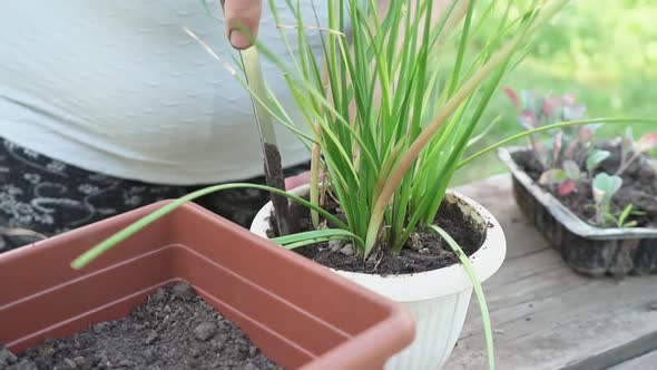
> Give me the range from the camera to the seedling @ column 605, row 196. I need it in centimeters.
Approximately 103.4 centimeters.
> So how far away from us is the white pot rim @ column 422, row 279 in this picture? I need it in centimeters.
Approximately 71.5 centimeters.
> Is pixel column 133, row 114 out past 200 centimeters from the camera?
No.
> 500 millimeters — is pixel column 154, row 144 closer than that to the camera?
No.
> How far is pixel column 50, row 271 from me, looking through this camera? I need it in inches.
Approximately 27.0 inches.
